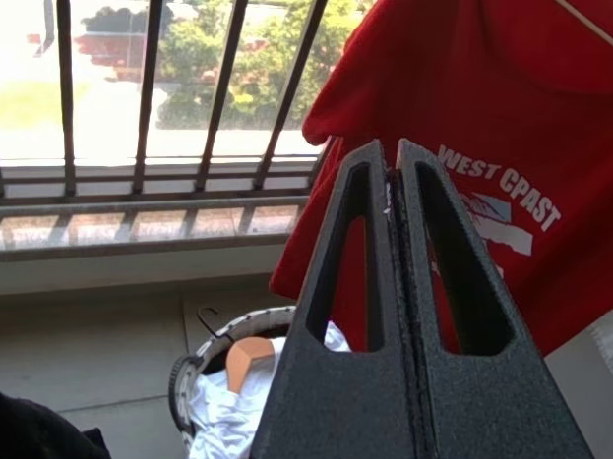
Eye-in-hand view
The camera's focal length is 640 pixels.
Depth to pixel (153, 442), please. Give it in m. Tell me briefly.
I'd say 1.3 metres.
Estimate depth: the laundry basket at (199, 359). Give it in m. Tell me briefly.
Looks like 1.2 metres.
What is the distance between the camera and pixel (178, 449)? Give it in m. Tell me briefly.
I'd estimate 1.3 metres.
How far apart are pixel (178, 449) and the laundry basket at (199, 359) in real space, point to point? Give it in m. Tell me briefly.
Approximately 0.3 metres.
